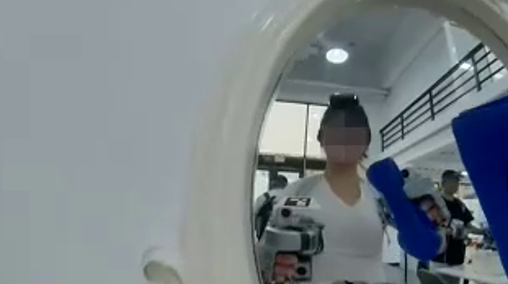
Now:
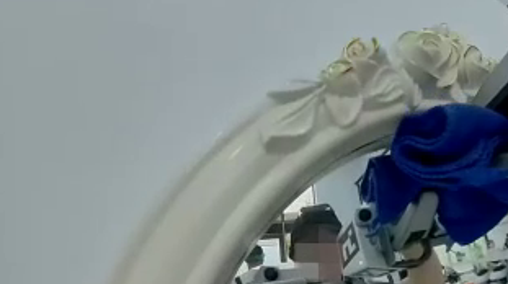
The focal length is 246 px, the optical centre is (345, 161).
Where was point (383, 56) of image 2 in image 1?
out of view
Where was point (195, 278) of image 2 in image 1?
out of view
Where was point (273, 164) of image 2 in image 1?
out of view
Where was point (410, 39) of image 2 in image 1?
out of view
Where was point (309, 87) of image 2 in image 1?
out of view
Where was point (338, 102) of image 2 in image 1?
out of view
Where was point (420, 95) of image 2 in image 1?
out of view
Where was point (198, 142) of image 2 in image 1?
out of view
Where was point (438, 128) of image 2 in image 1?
moved
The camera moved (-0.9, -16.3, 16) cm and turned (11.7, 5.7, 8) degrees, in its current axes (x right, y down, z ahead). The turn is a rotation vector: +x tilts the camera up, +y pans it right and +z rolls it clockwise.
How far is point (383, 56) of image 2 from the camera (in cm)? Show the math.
In image 1: out of view, so can't triangulate
Estimated depth ≈ 16.1 cm
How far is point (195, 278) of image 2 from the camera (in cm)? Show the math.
In image 1: out of view, so can't triangulate
Estimated depth ≈ 9.3 cm
